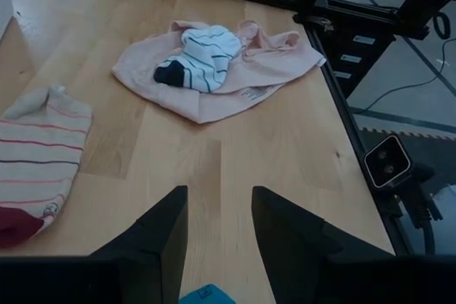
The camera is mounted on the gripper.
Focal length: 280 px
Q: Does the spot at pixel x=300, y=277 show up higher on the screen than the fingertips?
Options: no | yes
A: no
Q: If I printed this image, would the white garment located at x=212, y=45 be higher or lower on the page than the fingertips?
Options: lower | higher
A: higher
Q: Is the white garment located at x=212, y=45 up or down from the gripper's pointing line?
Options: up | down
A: up
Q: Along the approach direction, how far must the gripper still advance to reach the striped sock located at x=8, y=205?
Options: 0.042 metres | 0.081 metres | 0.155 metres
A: 0.081 metres
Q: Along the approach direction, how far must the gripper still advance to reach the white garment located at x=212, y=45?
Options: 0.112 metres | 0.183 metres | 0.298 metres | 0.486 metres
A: 0.298 metres
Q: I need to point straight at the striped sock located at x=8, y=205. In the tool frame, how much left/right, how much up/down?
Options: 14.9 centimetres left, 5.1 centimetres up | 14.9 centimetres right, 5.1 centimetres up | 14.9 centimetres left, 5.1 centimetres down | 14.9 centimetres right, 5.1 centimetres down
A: 14.9 centimetres left, 5.1 centimetres down
